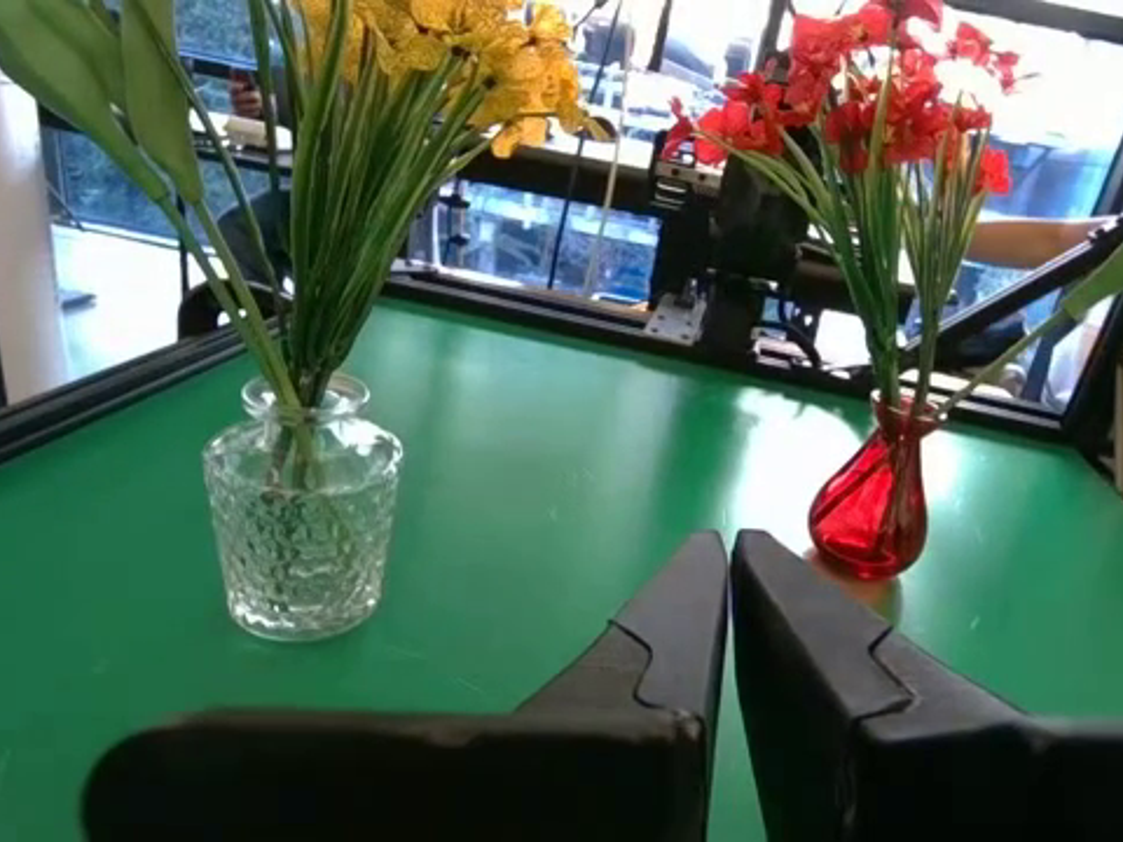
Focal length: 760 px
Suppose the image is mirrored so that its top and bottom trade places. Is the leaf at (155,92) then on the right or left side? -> left
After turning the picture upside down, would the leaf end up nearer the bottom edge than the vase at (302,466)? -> yes
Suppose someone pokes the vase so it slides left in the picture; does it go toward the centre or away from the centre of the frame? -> away from the centre
